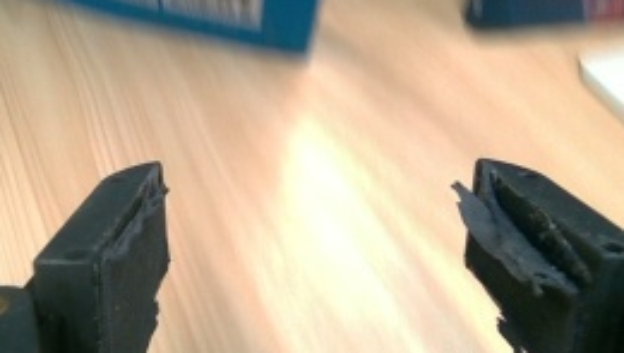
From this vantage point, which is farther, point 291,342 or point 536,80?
point 536,80

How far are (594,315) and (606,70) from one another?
0.224 meters

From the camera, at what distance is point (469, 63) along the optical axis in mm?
245

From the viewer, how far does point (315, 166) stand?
192mm

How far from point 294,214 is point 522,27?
0.534ft

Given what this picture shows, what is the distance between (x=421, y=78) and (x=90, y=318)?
0.194m

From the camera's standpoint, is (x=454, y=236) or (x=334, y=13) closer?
(x=454, y=236)

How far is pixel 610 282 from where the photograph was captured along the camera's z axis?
0.228 ft

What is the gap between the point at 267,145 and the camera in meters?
0.194

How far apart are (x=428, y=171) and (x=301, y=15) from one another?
0.078 m

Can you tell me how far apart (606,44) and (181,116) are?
0.720ft

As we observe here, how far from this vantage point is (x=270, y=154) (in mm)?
191

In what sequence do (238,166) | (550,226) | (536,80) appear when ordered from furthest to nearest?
(536,80), (238,166), (550,226)

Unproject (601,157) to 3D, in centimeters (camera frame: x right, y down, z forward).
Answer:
(11.9, -0.8, 22.4)

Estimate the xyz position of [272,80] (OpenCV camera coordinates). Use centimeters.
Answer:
(-1.7, -4.0, 21.4)

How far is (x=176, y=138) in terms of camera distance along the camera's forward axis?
187 mm

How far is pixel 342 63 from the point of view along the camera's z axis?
22.8 cm

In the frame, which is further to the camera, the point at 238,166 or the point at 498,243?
the point at 238,166

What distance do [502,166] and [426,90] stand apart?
0.139 m

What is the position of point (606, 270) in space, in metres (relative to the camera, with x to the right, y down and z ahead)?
(0.037, 0.012, 0.069)

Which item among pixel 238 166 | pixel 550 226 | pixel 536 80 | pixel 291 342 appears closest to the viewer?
pixel 550 226

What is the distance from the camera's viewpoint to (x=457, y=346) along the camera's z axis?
0.535ft

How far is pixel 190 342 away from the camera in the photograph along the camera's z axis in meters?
0.147
